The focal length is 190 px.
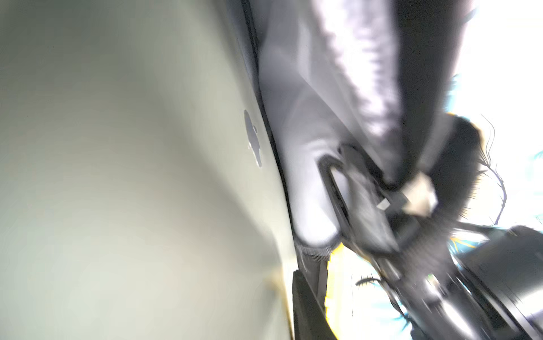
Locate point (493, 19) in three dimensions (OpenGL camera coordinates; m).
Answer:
(0.362, 0.229, -0.309)

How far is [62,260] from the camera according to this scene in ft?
0.106

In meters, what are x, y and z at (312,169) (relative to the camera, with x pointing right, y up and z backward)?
(0.045, 0.000, -0.205)

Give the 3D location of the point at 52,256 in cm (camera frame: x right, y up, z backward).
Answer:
(-3.6, -1.4, -3.1)

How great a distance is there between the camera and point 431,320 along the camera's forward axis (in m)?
0.166

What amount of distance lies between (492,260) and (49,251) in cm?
26.6

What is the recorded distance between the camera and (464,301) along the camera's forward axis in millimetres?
168

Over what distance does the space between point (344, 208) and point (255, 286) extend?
0.133m

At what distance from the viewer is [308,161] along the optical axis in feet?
0.679

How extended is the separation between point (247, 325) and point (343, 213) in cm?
14.2

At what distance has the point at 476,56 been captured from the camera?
0.351 meters

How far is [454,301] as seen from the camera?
0.540 ft

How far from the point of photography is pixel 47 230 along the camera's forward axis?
3.1 cm

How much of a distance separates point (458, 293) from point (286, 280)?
0.548 ft

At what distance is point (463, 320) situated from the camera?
0.160m

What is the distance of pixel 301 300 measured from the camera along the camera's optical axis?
72 millimetres
